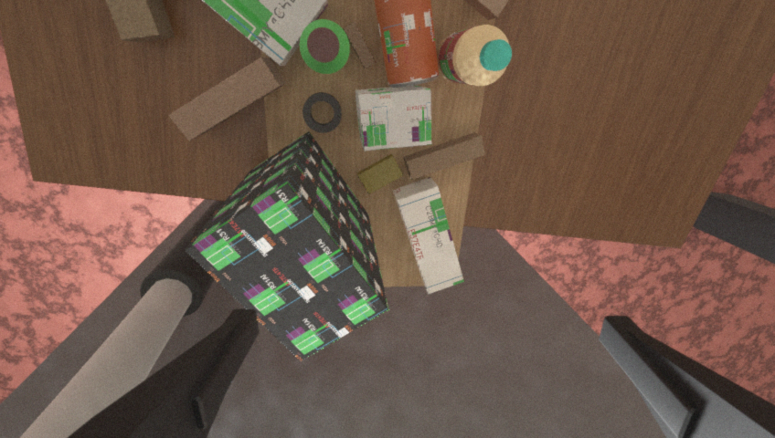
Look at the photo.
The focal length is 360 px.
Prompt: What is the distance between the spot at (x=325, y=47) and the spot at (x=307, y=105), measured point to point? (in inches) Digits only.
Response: 5.7

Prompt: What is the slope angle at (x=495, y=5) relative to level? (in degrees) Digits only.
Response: 0

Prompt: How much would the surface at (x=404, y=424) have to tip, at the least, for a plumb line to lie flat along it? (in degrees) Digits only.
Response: 0

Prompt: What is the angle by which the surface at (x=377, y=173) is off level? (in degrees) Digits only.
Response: 0

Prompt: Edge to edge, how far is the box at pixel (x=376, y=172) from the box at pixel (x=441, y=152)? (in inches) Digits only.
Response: 0.3

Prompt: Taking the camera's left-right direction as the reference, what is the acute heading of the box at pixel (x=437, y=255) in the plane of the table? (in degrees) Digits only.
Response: 72

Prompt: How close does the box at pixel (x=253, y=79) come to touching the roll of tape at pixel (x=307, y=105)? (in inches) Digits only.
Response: 1.3

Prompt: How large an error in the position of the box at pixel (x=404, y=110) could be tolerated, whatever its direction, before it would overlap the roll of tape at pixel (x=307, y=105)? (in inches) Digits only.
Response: 0.9

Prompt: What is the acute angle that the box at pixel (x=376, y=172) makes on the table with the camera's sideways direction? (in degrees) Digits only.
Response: 28

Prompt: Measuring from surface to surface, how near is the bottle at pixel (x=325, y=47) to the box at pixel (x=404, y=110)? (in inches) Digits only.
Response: 1.3

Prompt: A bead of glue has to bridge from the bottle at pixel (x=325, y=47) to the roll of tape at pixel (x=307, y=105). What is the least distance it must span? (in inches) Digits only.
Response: 1.0

